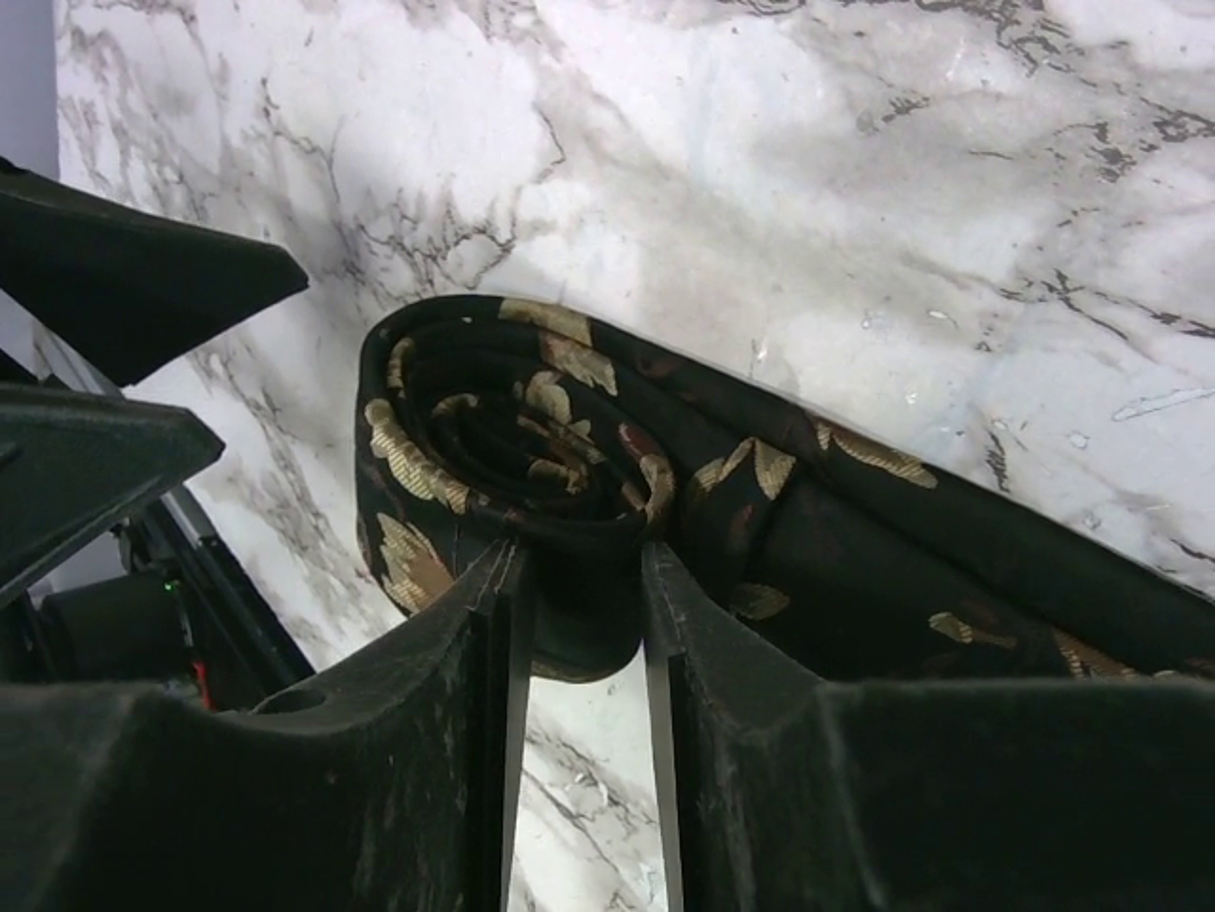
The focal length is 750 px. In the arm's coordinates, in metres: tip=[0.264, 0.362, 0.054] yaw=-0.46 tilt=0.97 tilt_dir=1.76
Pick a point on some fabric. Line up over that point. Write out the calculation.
Fabric: at (528, 422)
Spot straight below the gripper: (584, 558)
Gap right in the picture ~ -0.033 m
Gap up in the picture ~ 0.025 m
Picture right, in the arm's axes = (cos(yaw), sin(yaw)) = (cos(-0.46), sin(-0.46)) = (0.896, -0.444)
Picture up, in the arm's axes = (-sin(yaw), cos(yaw)) = (0.444, 0.896)
Move = gap right * picture right + gap up * picture up = -0.033 * (0.896, -0.444) + 0.025 * (0.444, 0.896) = (-0.018, 0.037) m
Goal = tip + move = (0.264, 0.362) + (-0.018, 0.037) = (0.246, 0.399) m
Distance to move = sqrt((-0.018)**2 + 0.037**2) = 0.041 m
Lined up before moving (within 0.02 m)? 0.041 >= 0.02, so no
